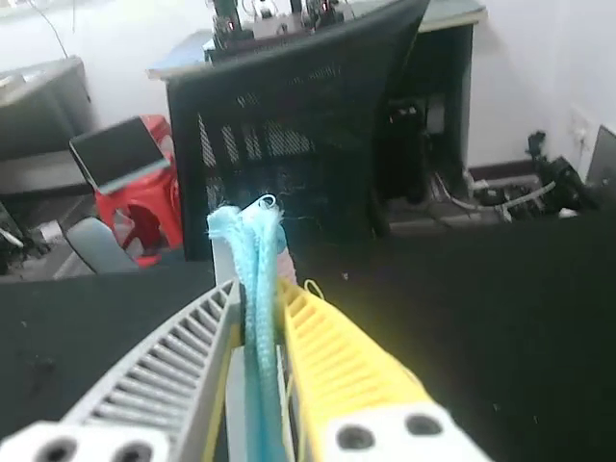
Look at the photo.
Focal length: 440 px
which is deeper point (115, 343) or point (497, 311)
Point (115, 343).
Checking: how far is point (30, 384) from my camera right now? Round it.
18 in.
the depth at point (472, 364)? Round it.
14 in.
